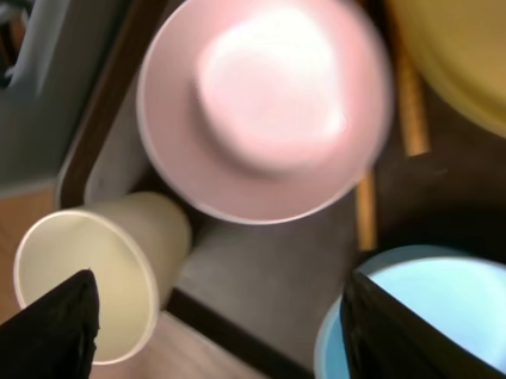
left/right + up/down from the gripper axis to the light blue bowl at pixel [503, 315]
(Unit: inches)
Right: 6.3 inches / down: 3.7 inches.
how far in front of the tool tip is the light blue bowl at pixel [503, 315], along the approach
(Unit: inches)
3.4 inches.
